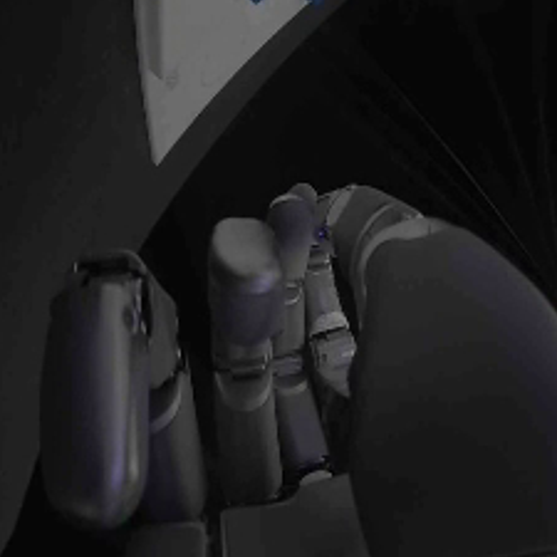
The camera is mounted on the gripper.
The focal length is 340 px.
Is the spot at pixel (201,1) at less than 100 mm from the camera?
no
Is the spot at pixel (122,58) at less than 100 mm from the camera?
no
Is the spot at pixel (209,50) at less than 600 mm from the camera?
yes
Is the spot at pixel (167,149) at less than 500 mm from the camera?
yes
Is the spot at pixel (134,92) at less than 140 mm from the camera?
no
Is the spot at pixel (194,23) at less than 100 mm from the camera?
no
